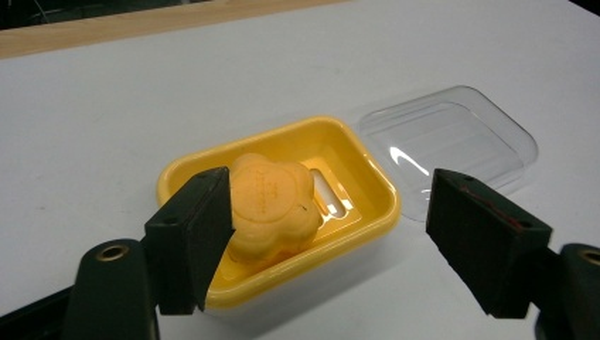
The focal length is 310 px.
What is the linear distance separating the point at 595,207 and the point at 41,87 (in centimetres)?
45.6

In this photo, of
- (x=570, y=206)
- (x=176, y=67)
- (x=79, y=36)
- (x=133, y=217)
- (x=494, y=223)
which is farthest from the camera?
(x=79, y=36)

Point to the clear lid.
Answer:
(453,149)

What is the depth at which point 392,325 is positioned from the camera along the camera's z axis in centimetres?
17.3

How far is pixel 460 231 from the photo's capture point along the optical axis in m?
0.08

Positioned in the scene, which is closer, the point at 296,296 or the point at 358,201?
the point at 296,296

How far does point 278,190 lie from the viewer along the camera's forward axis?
6.47 inches

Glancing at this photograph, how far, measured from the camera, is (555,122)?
0.29 m

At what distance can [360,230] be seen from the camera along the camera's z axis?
166mm

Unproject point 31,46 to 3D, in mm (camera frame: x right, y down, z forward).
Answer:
(-258, -120, 295)

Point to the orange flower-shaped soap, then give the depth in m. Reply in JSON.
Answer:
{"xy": [273, 206], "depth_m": 0.159}

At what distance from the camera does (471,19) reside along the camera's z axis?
1.293 feet

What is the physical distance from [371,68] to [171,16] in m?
0.24

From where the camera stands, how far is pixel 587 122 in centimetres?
29.1

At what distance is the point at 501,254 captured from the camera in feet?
0.22

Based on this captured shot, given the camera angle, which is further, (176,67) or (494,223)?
(176,67)

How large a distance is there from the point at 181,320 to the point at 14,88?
245 millimetres

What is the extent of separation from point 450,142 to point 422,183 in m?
0.06

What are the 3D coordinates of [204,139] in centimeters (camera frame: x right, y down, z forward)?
(-7.4, -2.3, 23.9)

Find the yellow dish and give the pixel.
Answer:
[176, 182]
